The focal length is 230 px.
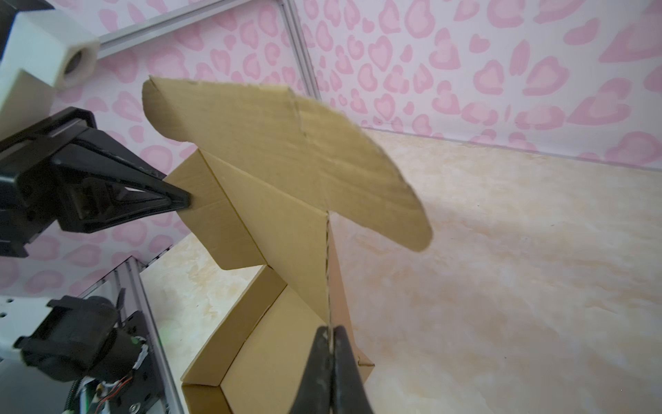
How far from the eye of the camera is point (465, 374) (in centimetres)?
26.9

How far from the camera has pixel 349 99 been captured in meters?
0.761

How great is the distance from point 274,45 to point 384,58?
351 mm

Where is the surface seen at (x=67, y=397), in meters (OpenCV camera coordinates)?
(-0.438, 0.296, 0.387)

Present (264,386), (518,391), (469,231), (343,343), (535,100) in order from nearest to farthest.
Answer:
(343,343) → (518,391) → (264,386) → (469,231) → (535,100)

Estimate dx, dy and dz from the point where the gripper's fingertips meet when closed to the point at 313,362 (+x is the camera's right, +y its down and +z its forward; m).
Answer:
(-0.004, -0.005, -0.022)

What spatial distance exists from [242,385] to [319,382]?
1.037ft

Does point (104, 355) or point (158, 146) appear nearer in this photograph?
point (104, 355)

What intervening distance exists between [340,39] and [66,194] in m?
0.697

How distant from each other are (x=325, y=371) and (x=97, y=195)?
21.8 cm

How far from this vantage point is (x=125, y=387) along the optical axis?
1.199 ft

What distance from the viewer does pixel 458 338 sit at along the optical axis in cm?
29.4

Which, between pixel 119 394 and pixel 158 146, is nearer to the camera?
pixel 119 394

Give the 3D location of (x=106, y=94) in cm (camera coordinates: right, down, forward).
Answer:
(-48.7, -23.3, 50.7)

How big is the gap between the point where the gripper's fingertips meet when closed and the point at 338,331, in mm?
12

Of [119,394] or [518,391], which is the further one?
[119,394]

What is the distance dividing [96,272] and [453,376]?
0.806 meters

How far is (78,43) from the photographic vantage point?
0.132m

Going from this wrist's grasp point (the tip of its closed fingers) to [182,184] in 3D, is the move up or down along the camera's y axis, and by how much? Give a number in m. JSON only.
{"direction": "up", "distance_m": 0.069}

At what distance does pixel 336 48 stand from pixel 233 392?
2.557ft

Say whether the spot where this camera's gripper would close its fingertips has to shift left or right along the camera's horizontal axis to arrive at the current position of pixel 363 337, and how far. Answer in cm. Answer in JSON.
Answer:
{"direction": "right", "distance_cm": 5.0}

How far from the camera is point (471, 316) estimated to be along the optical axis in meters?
0.306

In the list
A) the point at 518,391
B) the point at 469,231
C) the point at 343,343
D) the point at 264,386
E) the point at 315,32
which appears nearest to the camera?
the point at 343,343

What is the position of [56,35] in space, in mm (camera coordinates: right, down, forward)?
(-144, -86, 123)

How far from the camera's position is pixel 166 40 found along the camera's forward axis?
54.5 cm

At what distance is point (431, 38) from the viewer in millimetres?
506

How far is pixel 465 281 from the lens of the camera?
33.9cm
